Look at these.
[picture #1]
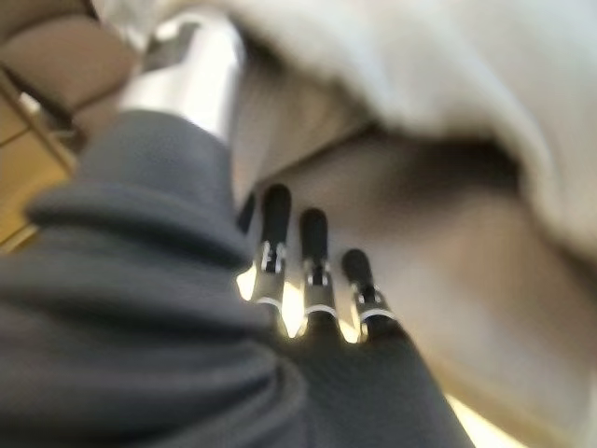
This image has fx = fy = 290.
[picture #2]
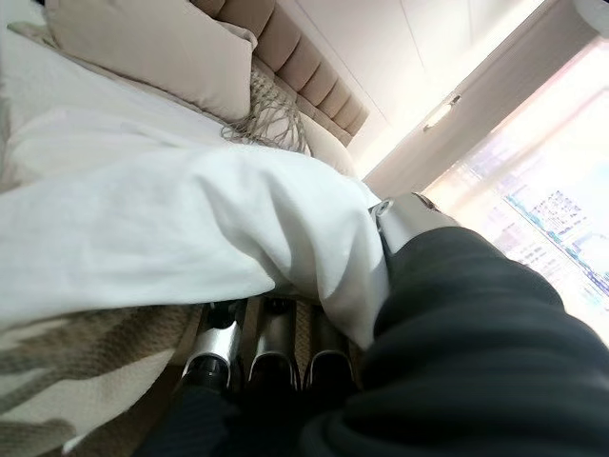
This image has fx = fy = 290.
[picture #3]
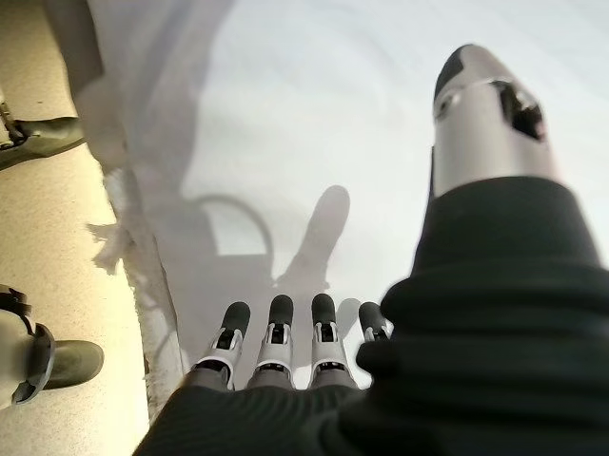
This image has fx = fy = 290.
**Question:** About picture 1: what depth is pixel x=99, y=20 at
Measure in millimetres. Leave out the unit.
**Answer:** 505

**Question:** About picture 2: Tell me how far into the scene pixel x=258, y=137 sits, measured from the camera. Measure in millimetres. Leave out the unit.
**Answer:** 1179

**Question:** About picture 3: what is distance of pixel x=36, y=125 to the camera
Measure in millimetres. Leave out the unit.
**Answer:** 512

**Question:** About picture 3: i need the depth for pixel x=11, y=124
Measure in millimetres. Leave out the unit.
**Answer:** 502

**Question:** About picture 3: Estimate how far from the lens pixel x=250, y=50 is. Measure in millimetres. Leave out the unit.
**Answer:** 205

